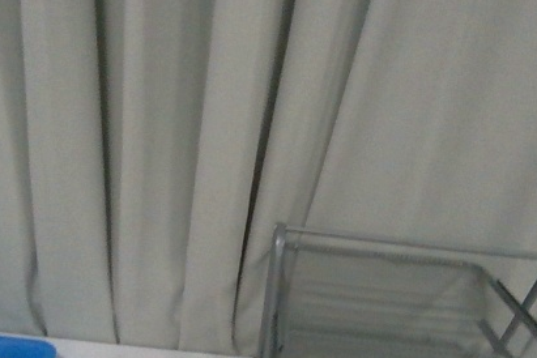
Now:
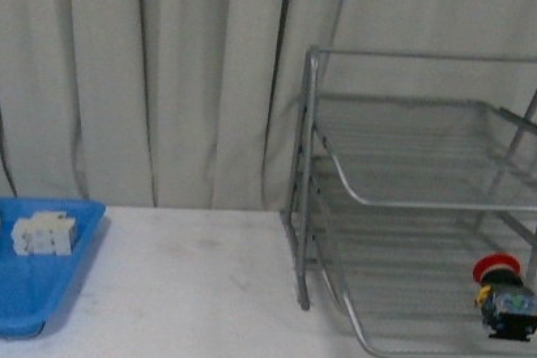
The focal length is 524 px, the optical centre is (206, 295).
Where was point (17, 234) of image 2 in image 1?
out of view
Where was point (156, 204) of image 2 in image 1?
[118, 341]
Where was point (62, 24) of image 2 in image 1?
[16, 163]
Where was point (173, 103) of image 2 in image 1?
[135, 248]
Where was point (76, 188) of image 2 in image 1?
[32, 320]
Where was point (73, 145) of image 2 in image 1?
[29, 279]
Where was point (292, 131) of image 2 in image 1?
[266, 283]
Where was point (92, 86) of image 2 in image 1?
[47, 226]
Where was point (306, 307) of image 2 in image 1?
out of view
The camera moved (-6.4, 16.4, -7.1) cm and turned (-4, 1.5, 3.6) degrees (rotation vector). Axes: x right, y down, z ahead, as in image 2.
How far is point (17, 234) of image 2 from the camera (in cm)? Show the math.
Same point in image 1: out of view, so can't triangulate
Depth by eye ≈ 66.7 cm
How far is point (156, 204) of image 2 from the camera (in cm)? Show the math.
Same point in image 1: (118, 341)
Lens distortion: small
Corrected for the turn = (118, 341) rotated by (4, -1.5, -3.6) degrees = (106, 310)
Parallax in y = 310 − 204 = 106 px
Pixels from centre = 310 − 295 = 15 px
Depth = (focal length × move down − pixels from centre × move ahead) ÷ parallax = (524 × 16.4 − 15 × (-7.1)) ÷ 106 = (8593.6 − (-106.5)) ÷ 106 = 8700.1 ÷ 106 = 82.1 cm
